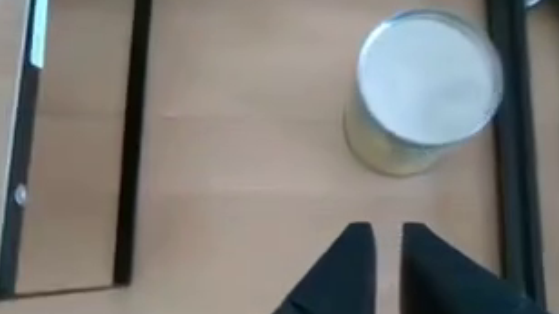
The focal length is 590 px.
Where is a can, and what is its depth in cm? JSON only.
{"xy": [429, 86], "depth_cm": 28.0}
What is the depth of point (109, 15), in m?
0.380
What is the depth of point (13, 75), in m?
0.215
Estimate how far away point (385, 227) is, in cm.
35.8
